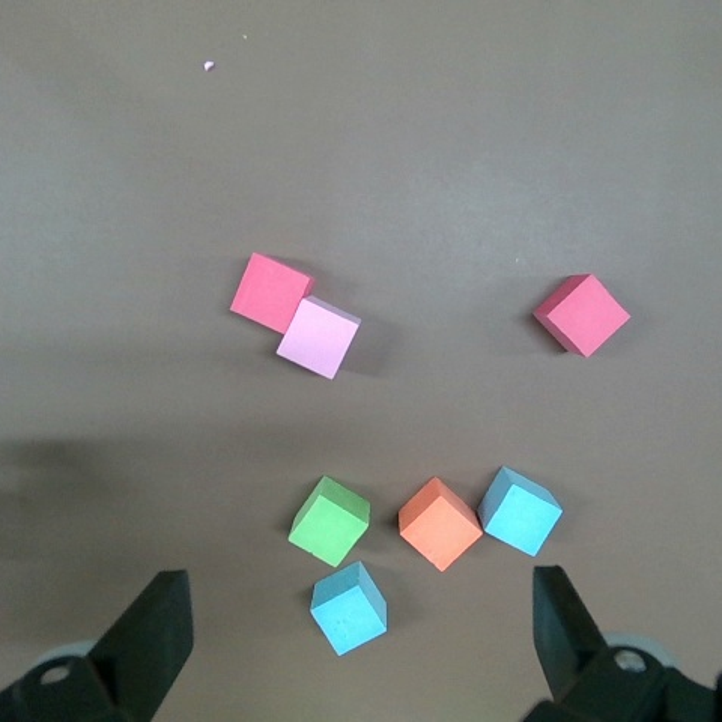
### to reach the green block located at (330, 522) do the jaws go right?
No.

### Right or left: which way to slide the gripper toward the pink block located at (581, 315)?
Easy: right.

### Quick one: gripper-relative move to the red block located at (273, 289), all three components? Answer in centimeters.
It needs 10.7 cm left, 8.4 cm up and 39.9 cm forward.

### What is the depth value of the orange block located at (436, 522)? Answer in centimeters.
Approximately 59.2 cm.

